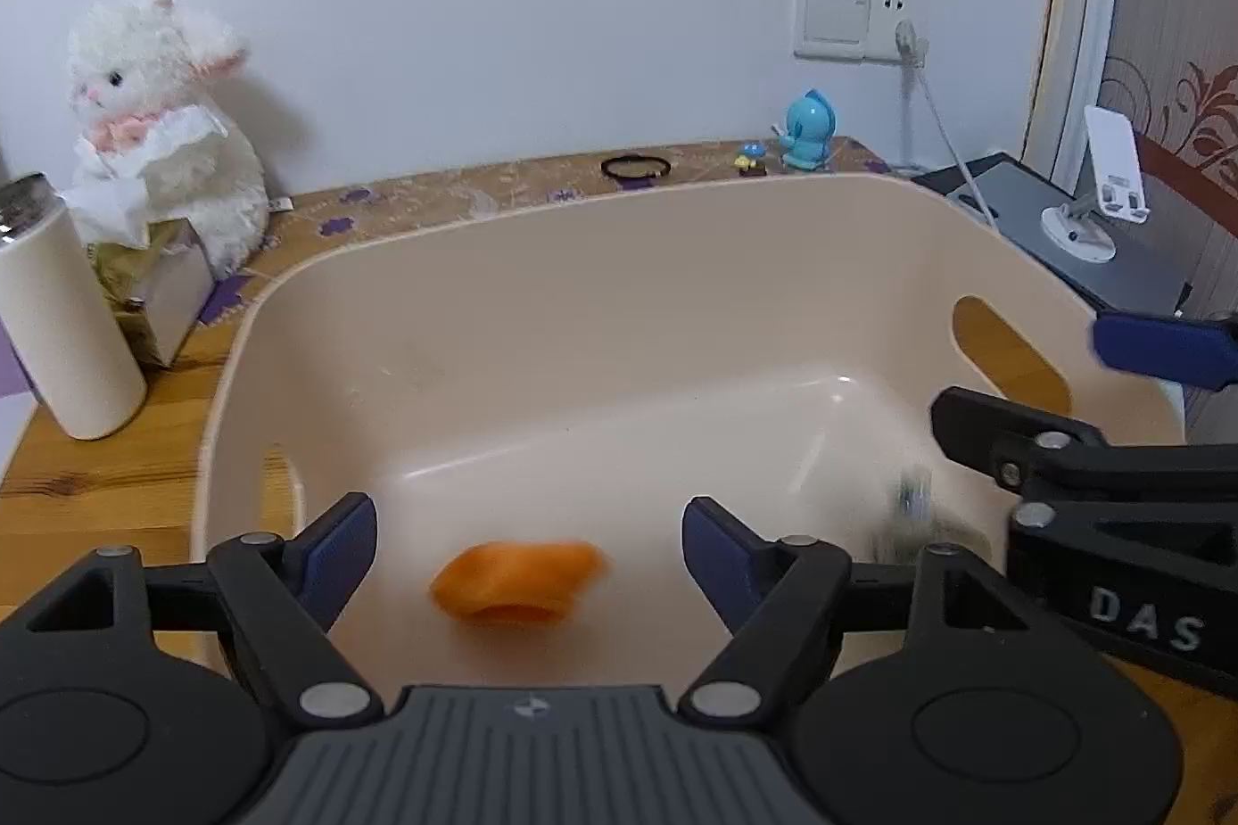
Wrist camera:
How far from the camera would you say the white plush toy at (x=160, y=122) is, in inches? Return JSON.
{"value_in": 15.7}
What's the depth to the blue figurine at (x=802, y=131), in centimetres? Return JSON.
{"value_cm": 53.6}
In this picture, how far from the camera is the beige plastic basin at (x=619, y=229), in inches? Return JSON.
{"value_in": 10.5}
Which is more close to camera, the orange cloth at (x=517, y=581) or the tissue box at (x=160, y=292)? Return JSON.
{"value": "orange cloth"}
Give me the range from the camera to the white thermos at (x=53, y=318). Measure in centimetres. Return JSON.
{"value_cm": 28.7}
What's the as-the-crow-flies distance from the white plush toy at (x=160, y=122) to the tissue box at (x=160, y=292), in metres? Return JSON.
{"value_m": 0.126}
